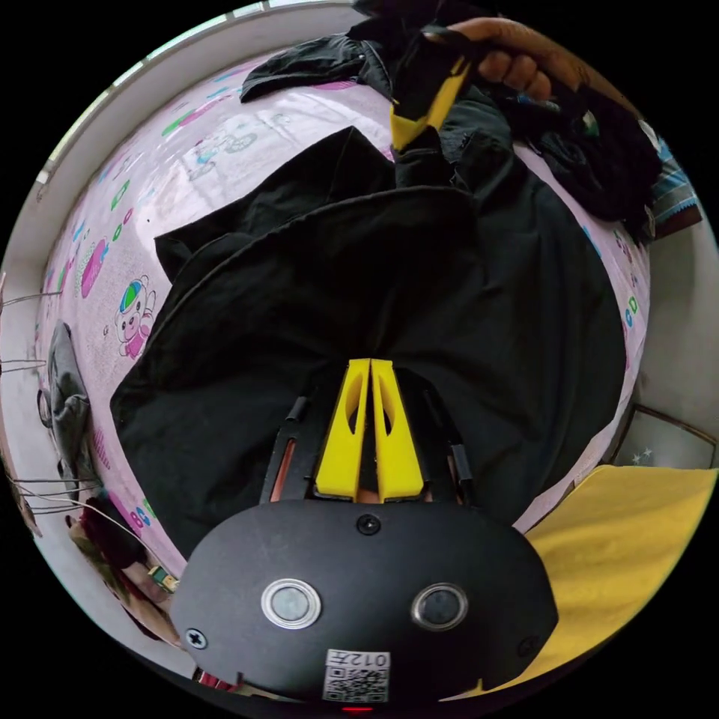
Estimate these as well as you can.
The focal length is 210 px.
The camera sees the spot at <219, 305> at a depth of 12.5 cm.
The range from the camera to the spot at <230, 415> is 14.1 cm.
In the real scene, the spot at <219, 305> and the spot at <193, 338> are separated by 3.3 cm, point to point.
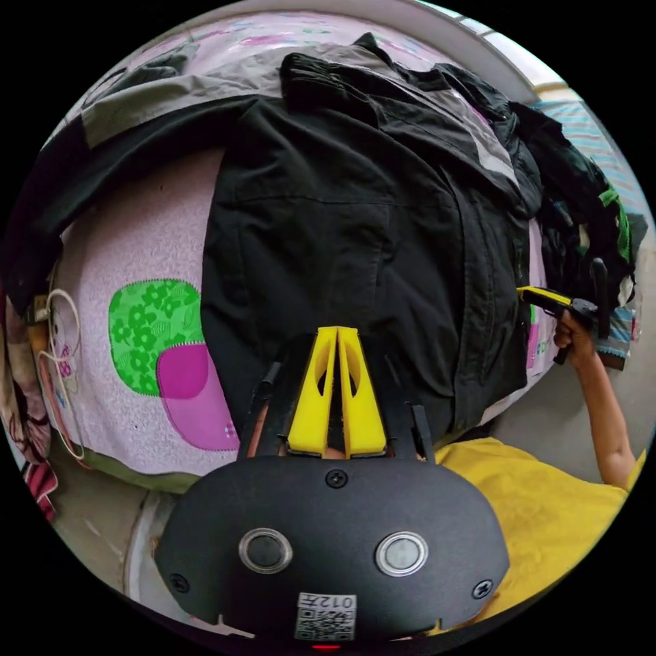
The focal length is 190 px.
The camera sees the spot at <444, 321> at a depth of 21.8 cm.
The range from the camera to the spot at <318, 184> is 15.0 cm.
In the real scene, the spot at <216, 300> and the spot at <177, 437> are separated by 16.5 cm, point to point.
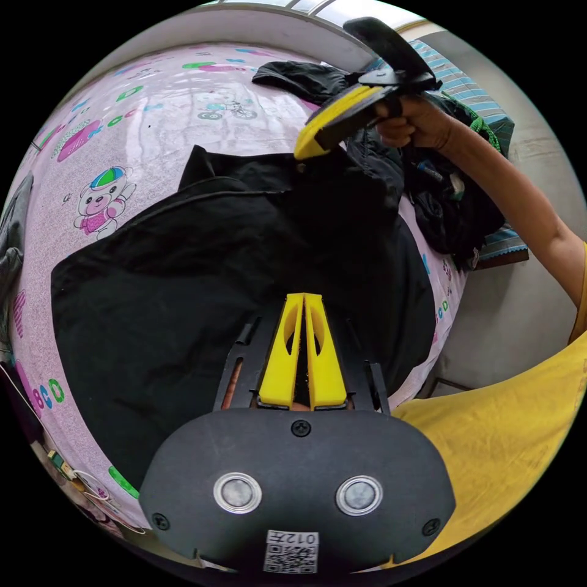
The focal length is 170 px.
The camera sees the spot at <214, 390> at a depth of 13.7 cm.
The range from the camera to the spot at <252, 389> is 6.3 cm.
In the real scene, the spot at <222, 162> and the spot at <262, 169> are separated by 6.2 cm, point to point.
